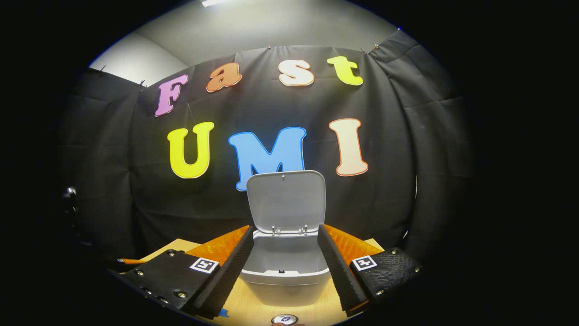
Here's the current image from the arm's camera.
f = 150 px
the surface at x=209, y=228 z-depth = 62.1 cm
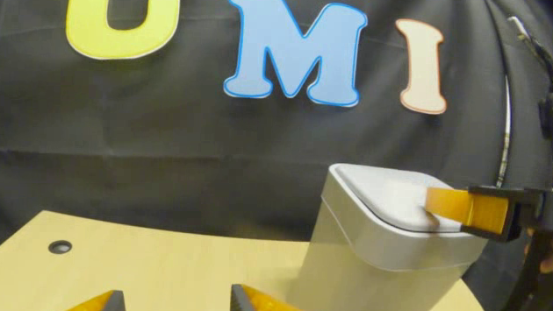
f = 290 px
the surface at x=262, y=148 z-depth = 71.3 cm
